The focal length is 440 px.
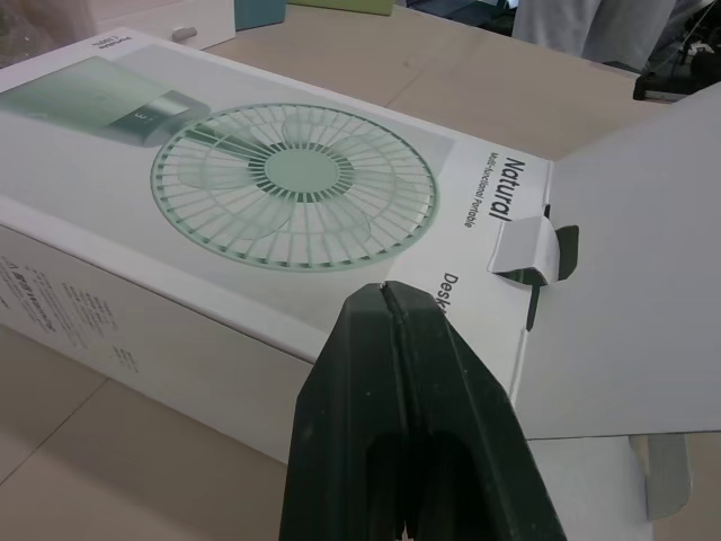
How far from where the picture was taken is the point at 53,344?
183 mm

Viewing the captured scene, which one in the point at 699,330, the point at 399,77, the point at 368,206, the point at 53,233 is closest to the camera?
the point at 699,330

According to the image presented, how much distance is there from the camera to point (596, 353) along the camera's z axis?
11.5cm

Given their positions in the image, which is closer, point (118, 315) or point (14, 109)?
point (118, 315)

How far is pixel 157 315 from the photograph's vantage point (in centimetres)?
13.3

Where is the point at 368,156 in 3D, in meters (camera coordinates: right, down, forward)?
(0.004, -0.049, 0.189)

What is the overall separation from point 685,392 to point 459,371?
0.063 meters

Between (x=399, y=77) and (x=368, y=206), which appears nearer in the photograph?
(x=368, y=206)

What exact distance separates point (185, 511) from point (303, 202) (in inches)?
4.68

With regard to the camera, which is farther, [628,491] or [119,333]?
[628,491]

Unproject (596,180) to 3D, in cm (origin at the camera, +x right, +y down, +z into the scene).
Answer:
(9.5, -3.7, 17.6)

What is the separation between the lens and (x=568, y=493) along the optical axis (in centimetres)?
17.9

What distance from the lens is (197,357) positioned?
141 mm

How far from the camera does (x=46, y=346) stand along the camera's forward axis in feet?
0.633

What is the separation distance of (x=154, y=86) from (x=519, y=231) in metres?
0.179

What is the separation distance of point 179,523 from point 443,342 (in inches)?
5.40

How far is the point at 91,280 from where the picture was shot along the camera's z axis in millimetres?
135

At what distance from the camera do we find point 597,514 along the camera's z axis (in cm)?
17.5

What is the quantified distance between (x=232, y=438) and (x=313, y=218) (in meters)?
0.095

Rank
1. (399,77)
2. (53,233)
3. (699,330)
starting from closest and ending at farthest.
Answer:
1. (699,330)
2. (53,233)
3. (399,77)

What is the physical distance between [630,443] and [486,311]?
124 mm

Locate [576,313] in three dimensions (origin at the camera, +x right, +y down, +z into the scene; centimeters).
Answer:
(6.5, 1.3, 13.1)

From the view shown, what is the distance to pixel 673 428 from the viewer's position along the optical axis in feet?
0.295
